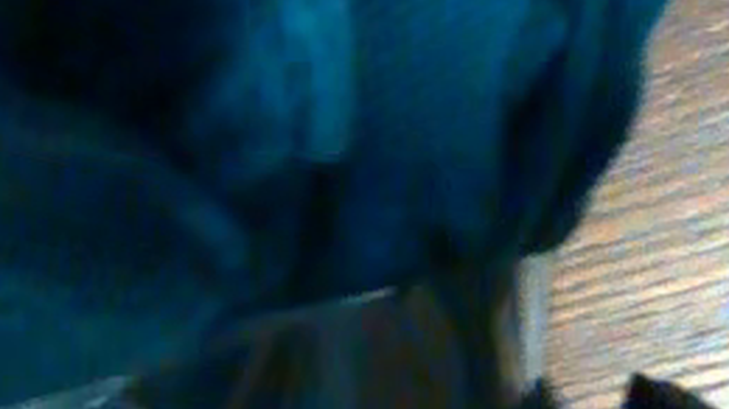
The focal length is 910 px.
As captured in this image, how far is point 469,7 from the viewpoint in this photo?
0.302ft

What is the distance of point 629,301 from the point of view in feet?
0.400

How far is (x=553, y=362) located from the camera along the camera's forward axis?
0.408ft

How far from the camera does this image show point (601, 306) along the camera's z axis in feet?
0.402

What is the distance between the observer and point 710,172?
0.387ft

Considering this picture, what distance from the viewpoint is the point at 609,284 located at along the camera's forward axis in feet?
0.399

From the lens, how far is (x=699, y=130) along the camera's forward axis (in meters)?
0.117

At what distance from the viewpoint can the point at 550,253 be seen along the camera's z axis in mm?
120

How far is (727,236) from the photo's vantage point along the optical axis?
0.391 feet
